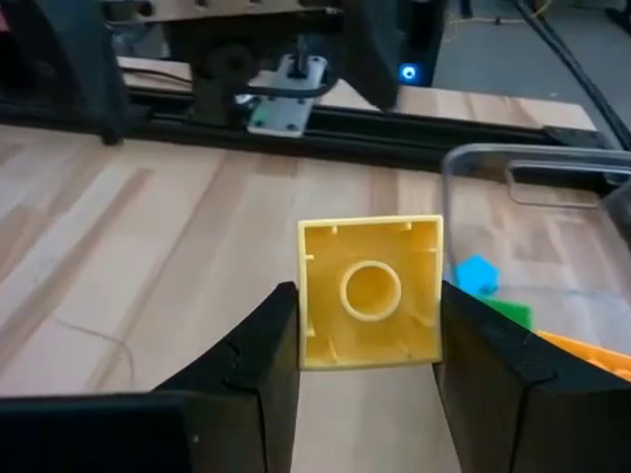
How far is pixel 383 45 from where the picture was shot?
0.131 metres

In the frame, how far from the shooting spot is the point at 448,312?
8.7cm

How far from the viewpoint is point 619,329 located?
27.2 centimetres

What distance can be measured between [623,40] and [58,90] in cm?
403.4

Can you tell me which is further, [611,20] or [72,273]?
[611,20]

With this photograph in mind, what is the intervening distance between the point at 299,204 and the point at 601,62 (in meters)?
3.298

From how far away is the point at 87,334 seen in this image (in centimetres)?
26.4

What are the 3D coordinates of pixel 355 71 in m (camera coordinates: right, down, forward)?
(0.014, -0.059, 0.151)

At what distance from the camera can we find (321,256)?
0.295 feet

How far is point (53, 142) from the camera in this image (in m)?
0.415

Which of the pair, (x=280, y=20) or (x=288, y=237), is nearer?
(x=280, y=20)

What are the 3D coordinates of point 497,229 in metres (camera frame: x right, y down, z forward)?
(0.147, -0.006, 0.341)

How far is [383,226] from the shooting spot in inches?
3.50

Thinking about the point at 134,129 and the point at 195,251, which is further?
the point at 134,129

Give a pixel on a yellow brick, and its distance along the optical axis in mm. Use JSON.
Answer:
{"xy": [371, 292], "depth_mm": 92}

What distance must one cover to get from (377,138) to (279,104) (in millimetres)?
105

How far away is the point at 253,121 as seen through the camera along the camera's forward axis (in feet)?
1.329

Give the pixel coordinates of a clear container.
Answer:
(597,250)

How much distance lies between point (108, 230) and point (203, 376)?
303 millimetres
